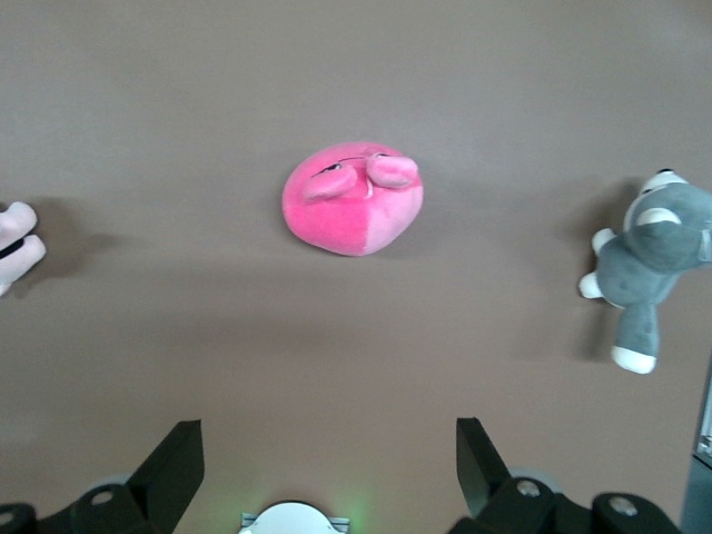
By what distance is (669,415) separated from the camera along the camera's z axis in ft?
2.35

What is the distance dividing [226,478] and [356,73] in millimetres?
683

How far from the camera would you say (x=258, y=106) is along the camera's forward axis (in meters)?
0.63

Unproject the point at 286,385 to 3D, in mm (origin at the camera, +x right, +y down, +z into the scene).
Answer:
(-117, 190, 699)

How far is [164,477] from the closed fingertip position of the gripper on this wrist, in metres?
0.06

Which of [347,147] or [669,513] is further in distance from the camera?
[669,513]

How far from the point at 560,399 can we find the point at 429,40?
0.60m

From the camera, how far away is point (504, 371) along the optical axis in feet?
2.30

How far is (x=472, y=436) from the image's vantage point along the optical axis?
0.13 meters

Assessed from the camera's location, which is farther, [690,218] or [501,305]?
[501,305]

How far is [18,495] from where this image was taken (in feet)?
2.35

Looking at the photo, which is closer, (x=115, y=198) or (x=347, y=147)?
(x=347, y=147)

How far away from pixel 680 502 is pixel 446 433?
43.3cm

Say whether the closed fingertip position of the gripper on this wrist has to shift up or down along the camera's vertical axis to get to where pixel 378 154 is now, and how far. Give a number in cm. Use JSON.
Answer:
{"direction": "up", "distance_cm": 19.1}

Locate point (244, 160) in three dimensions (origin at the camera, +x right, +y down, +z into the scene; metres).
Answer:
(-0.171, -0.162, 0.643)

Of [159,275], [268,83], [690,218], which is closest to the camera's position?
[690,218]

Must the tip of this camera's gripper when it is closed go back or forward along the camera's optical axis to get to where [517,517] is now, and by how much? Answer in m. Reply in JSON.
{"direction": "back", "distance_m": 0.071}

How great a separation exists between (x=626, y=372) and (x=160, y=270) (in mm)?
770

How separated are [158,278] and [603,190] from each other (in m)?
0.70

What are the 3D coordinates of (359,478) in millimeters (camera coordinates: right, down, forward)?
(2, 357, 727)

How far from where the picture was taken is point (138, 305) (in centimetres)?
67.3

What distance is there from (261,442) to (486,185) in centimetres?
55.0

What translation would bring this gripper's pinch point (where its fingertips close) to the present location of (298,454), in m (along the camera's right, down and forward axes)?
(-0.089, 0.251, 0.554)

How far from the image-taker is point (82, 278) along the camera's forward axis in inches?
26.18

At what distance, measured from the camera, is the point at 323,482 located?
0.73m

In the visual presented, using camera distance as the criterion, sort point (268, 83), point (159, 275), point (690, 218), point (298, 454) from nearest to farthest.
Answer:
1. point (690, 218)
2. point (268, 83)
3. point (159, 275)
4. point (298, 454)

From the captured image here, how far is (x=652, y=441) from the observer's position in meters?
0.72
